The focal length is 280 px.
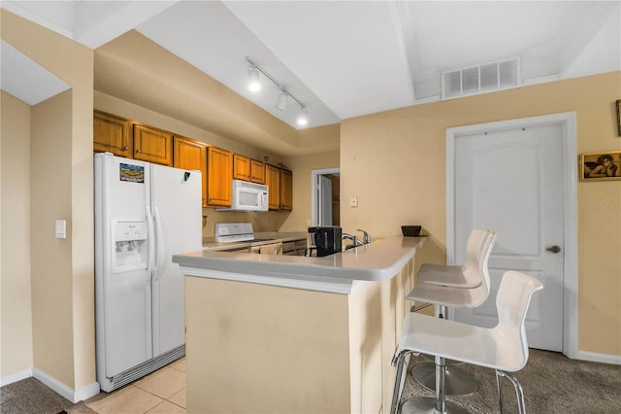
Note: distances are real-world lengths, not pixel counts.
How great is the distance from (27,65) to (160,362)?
7.54ft

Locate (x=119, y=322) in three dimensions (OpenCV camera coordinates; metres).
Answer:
(-1.38, 0.83, 2.05)

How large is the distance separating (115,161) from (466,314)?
335 cm

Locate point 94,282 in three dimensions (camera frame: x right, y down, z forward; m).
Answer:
(-1.53, 0.53, 2.02)

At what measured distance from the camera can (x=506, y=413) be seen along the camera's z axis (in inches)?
68.0

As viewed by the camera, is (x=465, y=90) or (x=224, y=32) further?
(x=465, y=90)

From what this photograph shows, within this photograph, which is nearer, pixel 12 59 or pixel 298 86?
pixel 12 59

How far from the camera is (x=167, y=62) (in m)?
2.42

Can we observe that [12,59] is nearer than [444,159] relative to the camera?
Yes

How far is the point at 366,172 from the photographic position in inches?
127

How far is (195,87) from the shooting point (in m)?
2.68

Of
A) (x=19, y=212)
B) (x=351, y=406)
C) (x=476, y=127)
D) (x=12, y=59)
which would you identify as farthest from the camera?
(x=476, y=127)

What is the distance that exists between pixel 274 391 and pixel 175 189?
1.89 meters

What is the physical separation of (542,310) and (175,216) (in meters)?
3.39

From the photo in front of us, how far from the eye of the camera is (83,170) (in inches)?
76.6

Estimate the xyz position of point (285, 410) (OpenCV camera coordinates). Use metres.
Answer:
(-0.10, 0.81, 1.13)

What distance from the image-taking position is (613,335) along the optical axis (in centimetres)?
231

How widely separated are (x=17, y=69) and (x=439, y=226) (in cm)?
352

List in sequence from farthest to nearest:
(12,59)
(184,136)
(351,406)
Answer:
(184,136) > (12,59) > (351,406)

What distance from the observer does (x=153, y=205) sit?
90.0 inches

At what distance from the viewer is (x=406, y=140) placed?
3.03m

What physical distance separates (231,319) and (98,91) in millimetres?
2530

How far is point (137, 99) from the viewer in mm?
2715
